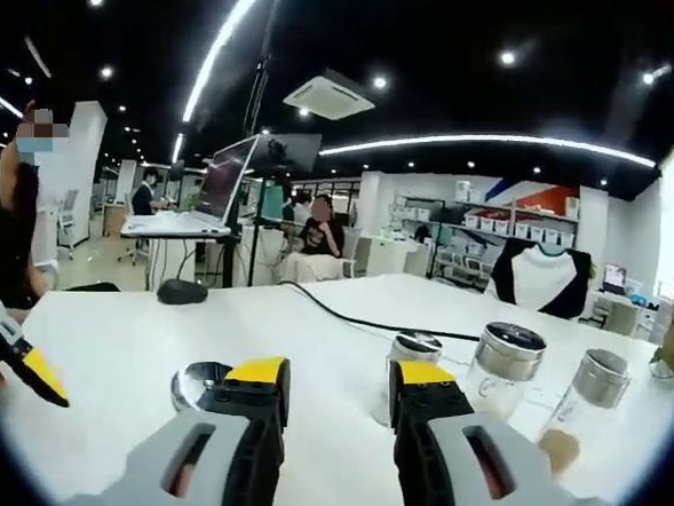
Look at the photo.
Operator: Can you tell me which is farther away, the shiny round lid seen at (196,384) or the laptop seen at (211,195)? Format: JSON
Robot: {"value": "laptop"}
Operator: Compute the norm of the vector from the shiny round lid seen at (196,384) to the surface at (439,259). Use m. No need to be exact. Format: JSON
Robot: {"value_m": 4.6}
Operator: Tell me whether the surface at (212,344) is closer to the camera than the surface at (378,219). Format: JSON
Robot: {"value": true}
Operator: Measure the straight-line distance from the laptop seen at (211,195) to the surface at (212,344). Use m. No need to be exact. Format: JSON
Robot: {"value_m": 0.5}
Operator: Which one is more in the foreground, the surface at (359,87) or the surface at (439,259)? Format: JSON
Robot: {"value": "surface at (359,87)"}
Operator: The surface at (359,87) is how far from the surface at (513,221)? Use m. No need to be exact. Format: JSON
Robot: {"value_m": 3.5}
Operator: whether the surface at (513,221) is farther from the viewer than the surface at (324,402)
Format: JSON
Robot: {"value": true}
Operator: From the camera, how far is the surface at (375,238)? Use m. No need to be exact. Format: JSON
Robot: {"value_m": 3.3}
